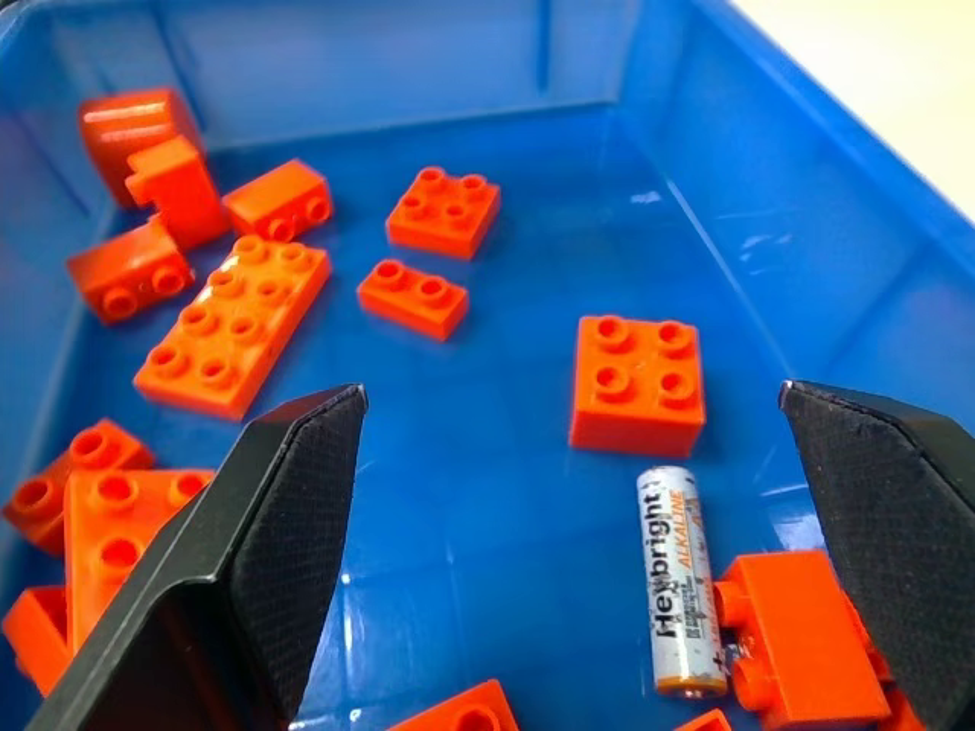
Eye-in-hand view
Q: How long is the battery at its longest point? Give it in mm. No need to be exact.
A: 52 millimeters.
Q: Could you tell me the width of the battery? Give it in mm. No need to be exact.
A: 14 millimeters.
